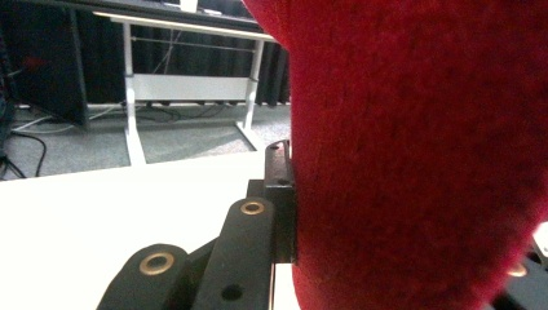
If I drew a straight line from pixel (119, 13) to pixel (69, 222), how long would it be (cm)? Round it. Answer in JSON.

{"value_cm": 78}

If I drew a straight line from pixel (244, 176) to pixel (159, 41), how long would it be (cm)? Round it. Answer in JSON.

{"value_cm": 151}

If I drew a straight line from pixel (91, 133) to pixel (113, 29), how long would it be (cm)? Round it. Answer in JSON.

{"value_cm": 63}

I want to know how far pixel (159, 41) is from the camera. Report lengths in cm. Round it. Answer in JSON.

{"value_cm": 168}

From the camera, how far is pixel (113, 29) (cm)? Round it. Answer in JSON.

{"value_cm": 164}

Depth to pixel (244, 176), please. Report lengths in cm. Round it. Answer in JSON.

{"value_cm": 51}

